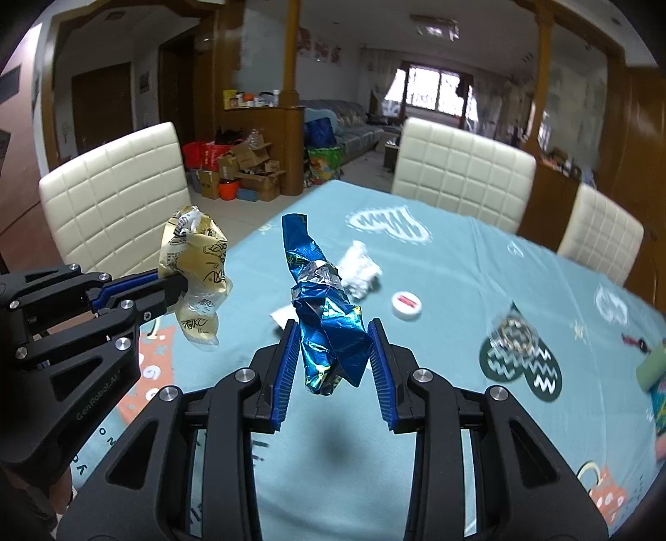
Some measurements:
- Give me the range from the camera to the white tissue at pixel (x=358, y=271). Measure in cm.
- It's 32.7 cm away.
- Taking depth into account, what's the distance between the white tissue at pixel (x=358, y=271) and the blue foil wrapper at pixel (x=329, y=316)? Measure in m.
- roughly 0.224 m
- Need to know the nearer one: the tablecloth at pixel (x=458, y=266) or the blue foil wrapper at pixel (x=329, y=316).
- The nearer one is the blue foil wrapper.
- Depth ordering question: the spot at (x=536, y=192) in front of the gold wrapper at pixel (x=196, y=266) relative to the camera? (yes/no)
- No.
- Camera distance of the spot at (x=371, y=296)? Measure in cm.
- About 33.2 cm from the camera.
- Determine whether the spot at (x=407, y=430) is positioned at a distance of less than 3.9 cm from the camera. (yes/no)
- No.
